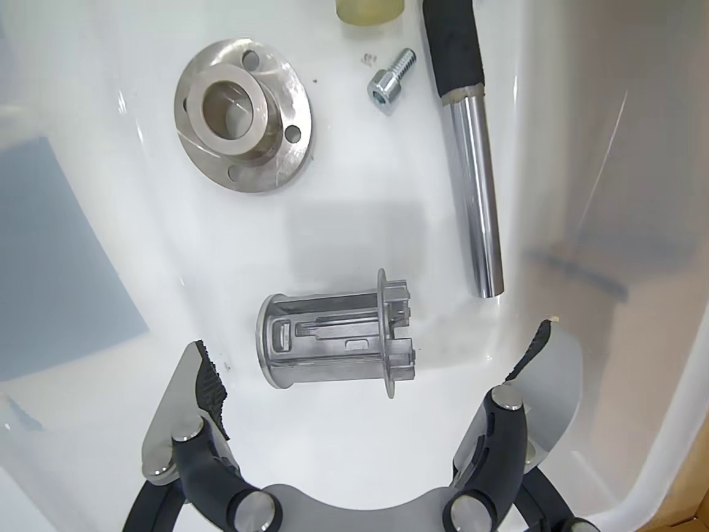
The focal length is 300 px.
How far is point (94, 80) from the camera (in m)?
0.123
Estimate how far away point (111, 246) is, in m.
0.150
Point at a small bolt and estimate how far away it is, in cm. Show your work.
Location: (389, 82)
Endpoints: (373, 101), (413, 51)
Size in the image = sqrt((413 - 373)**2 + (101 - 51)**2) = 64 px
Physical size ~ 2.7 cm
Depth = focal length * physical size / size in the image = 300 * 2.7 / 64 = 12.7 cm
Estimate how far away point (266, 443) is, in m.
0.205
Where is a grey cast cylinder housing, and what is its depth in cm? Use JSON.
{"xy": [335, 346], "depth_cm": 12.0}
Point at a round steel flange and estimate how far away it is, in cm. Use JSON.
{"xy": [241, 130], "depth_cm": 13.4}
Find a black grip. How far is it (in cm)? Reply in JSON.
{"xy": [472, 184], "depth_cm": 14.5}
